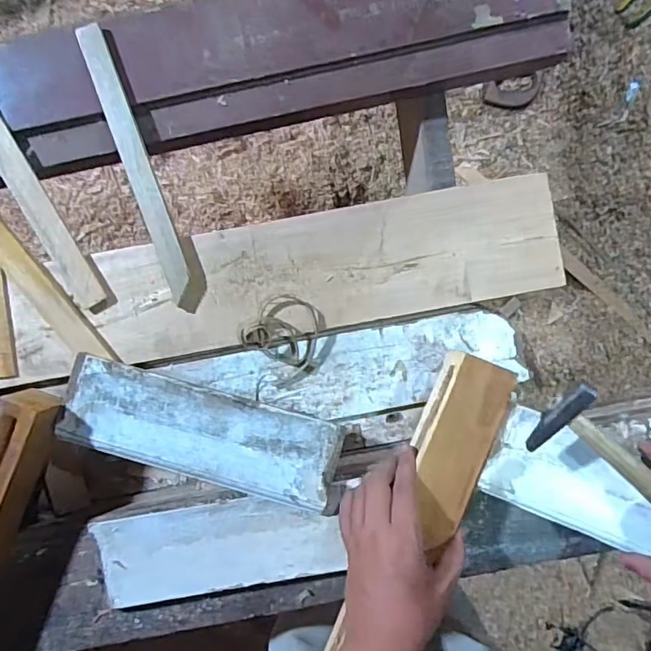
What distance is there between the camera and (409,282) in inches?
20.76

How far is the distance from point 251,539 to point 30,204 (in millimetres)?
392

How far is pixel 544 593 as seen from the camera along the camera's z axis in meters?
1.06

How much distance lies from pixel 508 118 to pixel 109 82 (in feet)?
2.74

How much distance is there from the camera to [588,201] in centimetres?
106.1

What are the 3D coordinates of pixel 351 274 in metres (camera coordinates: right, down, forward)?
(0.026, -0.052, 0.521)

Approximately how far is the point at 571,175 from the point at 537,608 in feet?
2.94

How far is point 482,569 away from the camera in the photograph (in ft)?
1.70

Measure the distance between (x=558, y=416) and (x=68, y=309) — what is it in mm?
460

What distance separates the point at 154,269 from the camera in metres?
0.51

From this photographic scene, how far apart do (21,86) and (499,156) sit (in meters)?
0.87

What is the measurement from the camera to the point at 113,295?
51.7cm

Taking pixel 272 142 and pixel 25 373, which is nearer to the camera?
pixel 25 373

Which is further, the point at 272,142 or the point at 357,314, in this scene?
the point at 272,142

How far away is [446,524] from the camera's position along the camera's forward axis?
46.6 centimetres

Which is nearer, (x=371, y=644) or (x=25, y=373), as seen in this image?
(x=371, y=644)

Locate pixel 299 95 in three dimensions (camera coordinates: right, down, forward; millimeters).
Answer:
(-26, -229, 509)

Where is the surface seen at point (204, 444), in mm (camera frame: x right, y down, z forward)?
(-116, 114, 492)

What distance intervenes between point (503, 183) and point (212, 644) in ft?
3.69

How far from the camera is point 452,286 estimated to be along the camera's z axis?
527mm

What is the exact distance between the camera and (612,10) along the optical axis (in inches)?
40.81

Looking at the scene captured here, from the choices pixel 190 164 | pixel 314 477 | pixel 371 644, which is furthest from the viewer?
pixel 190 164

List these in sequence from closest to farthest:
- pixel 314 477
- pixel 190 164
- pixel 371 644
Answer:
pixel 371 644 → pixel 314 477 → pixel 190 164
